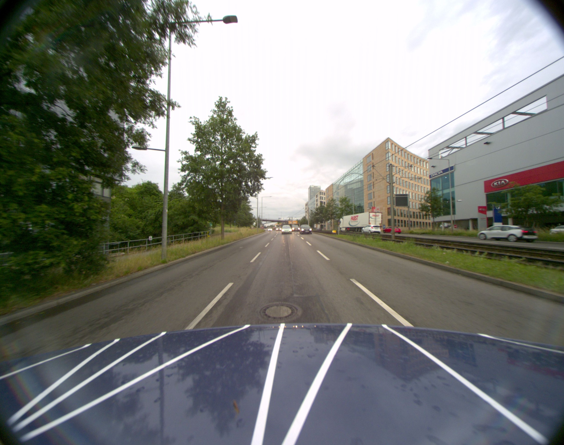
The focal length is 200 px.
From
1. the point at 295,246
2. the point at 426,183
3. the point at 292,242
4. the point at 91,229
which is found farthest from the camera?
the point at 426,183

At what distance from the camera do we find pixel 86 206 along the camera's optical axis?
15.7 feet

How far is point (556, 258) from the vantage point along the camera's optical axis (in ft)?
27.6

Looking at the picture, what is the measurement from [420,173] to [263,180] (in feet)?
260

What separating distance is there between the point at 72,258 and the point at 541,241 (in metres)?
30.1

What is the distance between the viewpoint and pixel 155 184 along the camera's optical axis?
50.1 metres

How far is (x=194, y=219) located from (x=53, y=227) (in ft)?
93.9

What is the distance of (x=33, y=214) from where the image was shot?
3910 millimetres

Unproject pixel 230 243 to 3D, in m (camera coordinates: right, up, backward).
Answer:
(-4.47, -1.62, -16.82)

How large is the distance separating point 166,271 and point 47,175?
4.43 m

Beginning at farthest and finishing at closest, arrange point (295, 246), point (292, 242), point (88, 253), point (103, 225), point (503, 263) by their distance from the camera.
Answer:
point (292, 242)
point (295, 246)
point (503, 263)
point (103, 225)
point (88, 253)

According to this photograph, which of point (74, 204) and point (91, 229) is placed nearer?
point (74, 204)

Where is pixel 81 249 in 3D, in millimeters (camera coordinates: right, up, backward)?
(-4877, -612, -4785)

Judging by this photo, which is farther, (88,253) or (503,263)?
(503,263)

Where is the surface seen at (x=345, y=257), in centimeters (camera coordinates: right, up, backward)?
(297, -157, -943)

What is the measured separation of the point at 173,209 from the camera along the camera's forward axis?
29758mm

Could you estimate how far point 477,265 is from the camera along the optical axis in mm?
6462

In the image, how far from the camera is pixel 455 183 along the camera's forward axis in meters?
38.9

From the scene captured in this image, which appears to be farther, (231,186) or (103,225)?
(231,186)

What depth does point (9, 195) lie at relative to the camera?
3.40m

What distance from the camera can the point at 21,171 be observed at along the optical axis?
3635mm

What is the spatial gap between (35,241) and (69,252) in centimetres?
56

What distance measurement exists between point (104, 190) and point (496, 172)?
4802 centimetres
